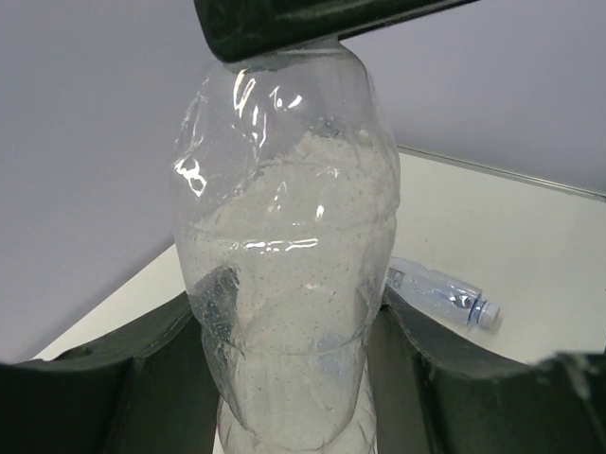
Question: Camera-to-surface at [430, 244] range?
[A] 37.8 cm
[B] 20.8 cm
[C] 68.7 cm
Answer: C

Question: Compute the depth of the surface at [1, 66] in camera coordinates.
[A] 51.9 cm
[B] 91.9 cm
Answer: A

Question: Now find how far the surface at [424, 268] is from the surface at [601, 279].
[A] 25.8 cm
[B] 50.5 cm
Answer: A

Question: From where this photo was taken, how far away is the surface at [148, 359]?
[A] 7.1 cm
[B] 10.7 cm
[C] 16.2 cm
Answer: A

Question: Pick the nearer of the surface at [601, 279] and the surface at [143, 286].
[A] the surface at [143, 286]
[B] the surface at [601, 279]
Answer: B

Question: Can you measure the surface at [1, 66] to the surface at [430, 244]?
[A] 65.8 cm
[B] 125.5 cm
[C] 34.5 cm
[D] 239.4 cm
Answer: A

